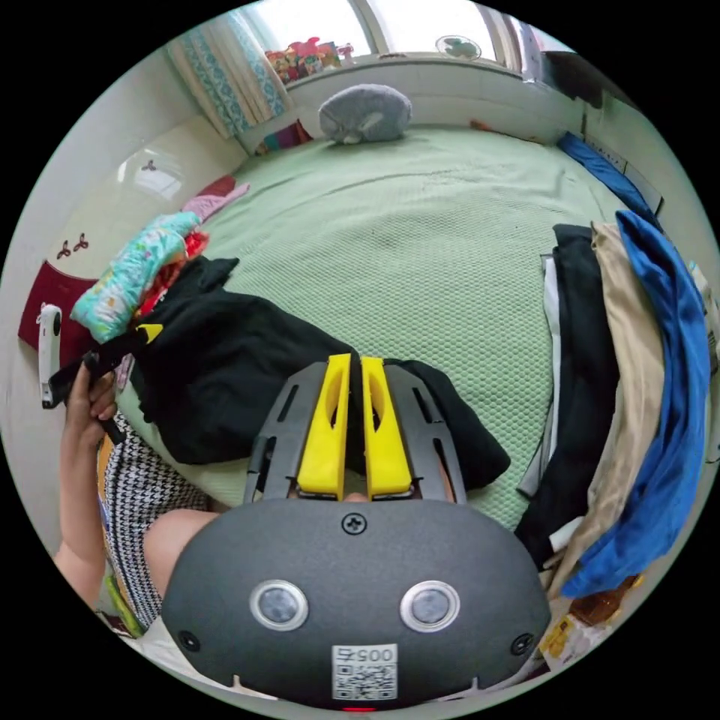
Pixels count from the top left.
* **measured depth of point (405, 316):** 22 centimetres
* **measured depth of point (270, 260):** 31 centimetres
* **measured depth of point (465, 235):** 24 centimetres
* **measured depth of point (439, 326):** 20 centimetres
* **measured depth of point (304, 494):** 6 centimetres
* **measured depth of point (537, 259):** 19 centimetres
